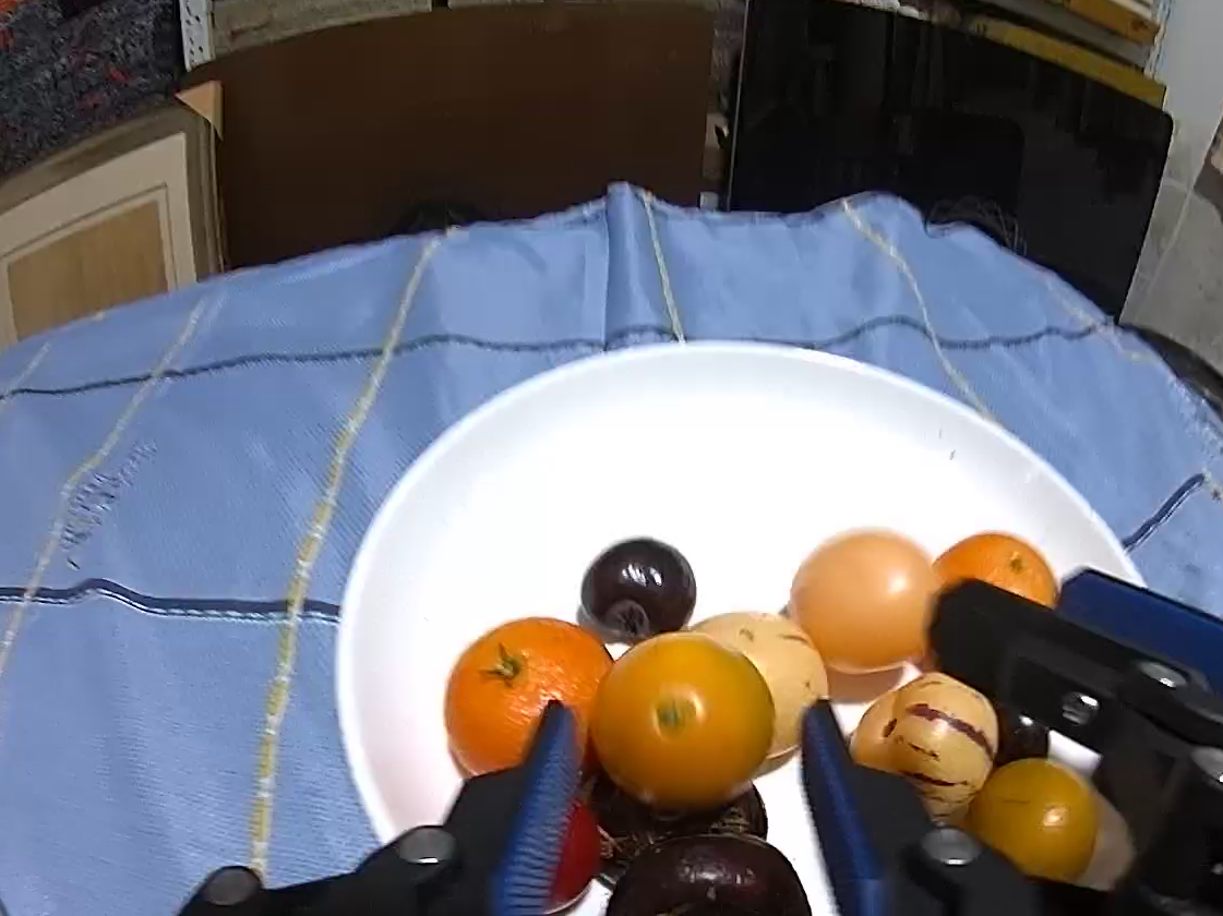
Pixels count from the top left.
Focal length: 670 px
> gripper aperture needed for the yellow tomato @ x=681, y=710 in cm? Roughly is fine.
The width across the yellow tomato @ x=681, y=710 works out to 3 centimeters.
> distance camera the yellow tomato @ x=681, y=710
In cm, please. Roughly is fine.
In camera coordinates, the yellow tomato @ x=681, y=710 has a depth of 12 centimeters.
